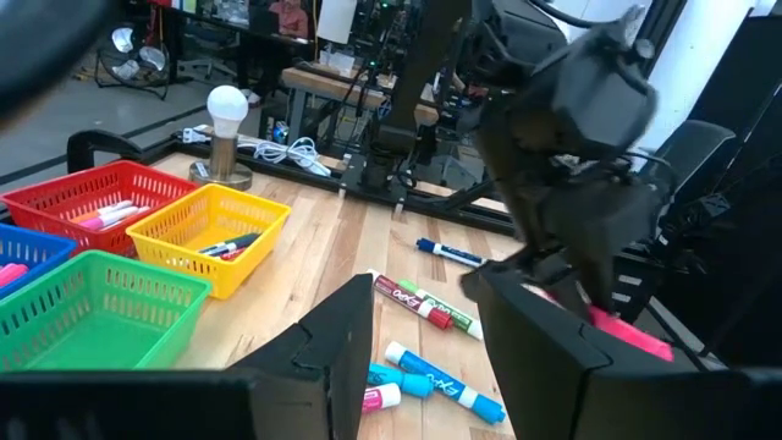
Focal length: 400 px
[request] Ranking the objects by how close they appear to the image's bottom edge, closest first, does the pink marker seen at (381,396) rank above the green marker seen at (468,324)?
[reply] Yes
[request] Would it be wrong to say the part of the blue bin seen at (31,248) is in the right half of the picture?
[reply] Yes
